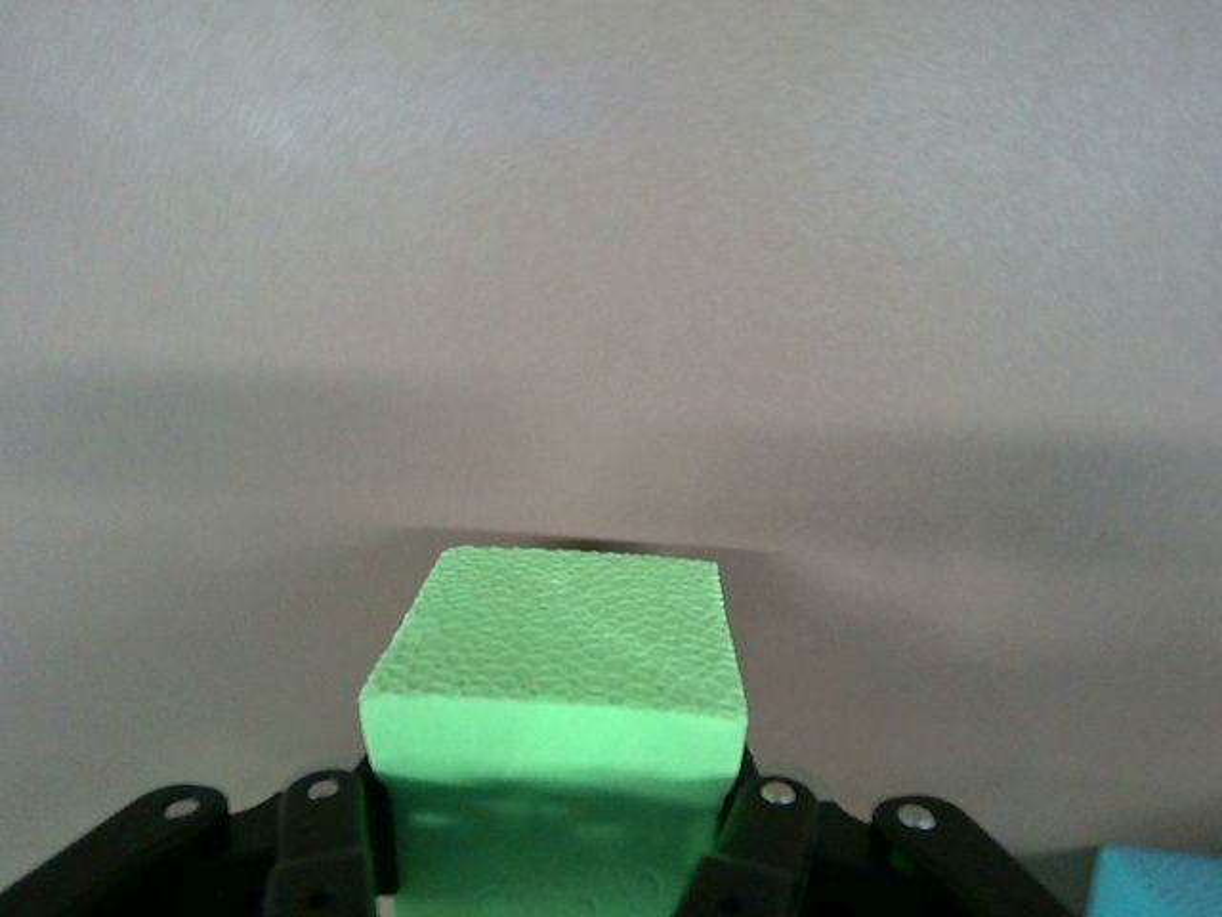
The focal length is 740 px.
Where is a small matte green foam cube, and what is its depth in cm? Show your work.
Location: (554, 705)
Edge pixels: (363, 731), (745, 731)
Size in pixels = 745 - 363 = 382 px
True size ~ 6.0 cm
Depth = focal length * true size / size in pixels = 740 * 6.0 / 382 = 11.6 cm
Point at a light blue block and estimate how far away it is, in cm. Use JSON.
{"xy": [1138, 883], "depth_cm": 20.3}
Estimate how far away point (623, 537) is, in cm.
19.6
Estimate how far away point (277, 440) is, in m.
0.19
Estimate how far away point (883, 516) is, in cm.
19.3
